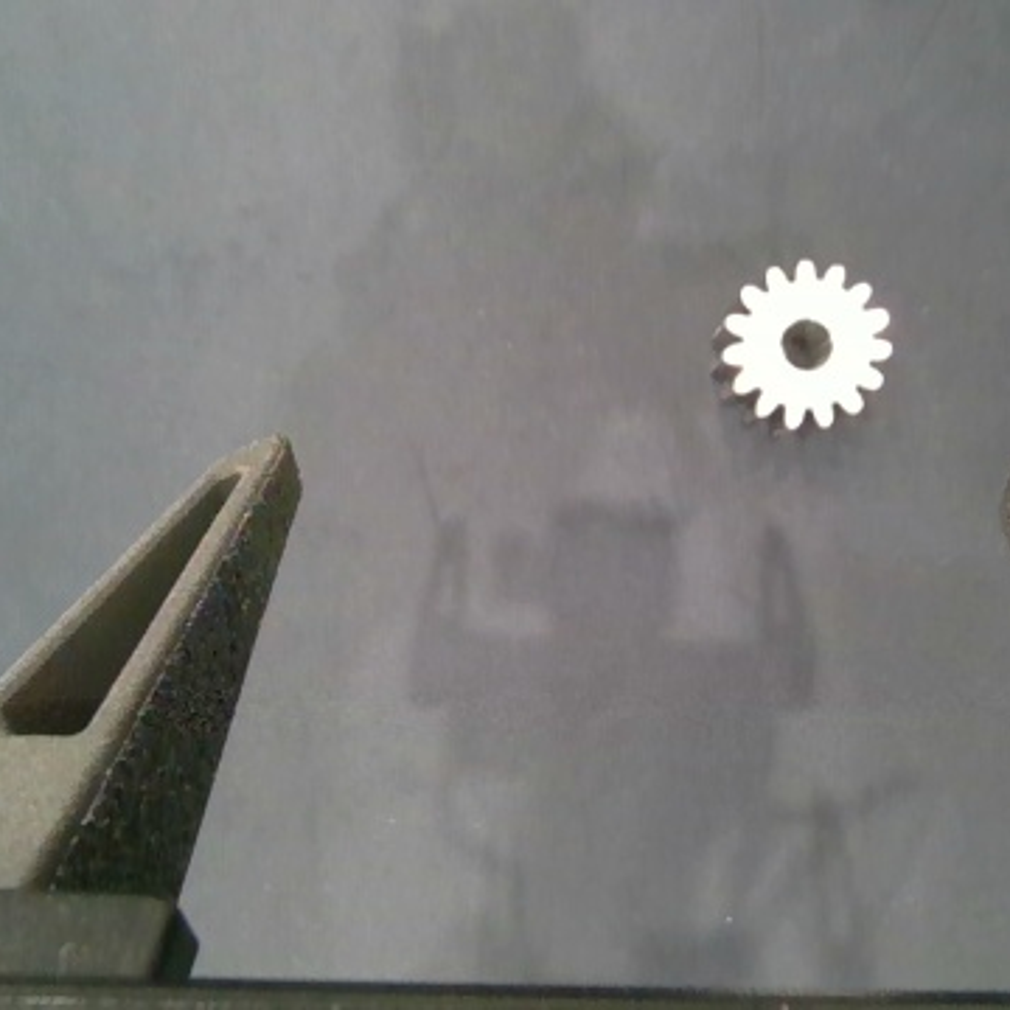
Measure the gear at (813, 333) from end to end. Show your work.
Real size ≈ 4.6 cm
Edge pixels: (752, 410), (850, 288)
Size in the image = sqrt((850 - 752)^2 + (410 - 288)^2) = 156 px
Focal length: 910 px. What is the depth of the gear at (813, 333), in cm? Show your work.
Depth = focal length * real size / size in the image = 910 * 4.6 / 156 = 26.8 cm
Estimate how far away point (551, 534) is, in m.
0.306
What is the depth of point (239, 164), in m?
0.304
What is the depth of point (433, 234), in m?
0.304
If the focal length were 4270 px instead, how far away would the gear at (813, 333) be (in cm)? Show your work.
Depth = focal length * real size / size in the image = 4270 * 4.6 / 156 = 125.9 cm
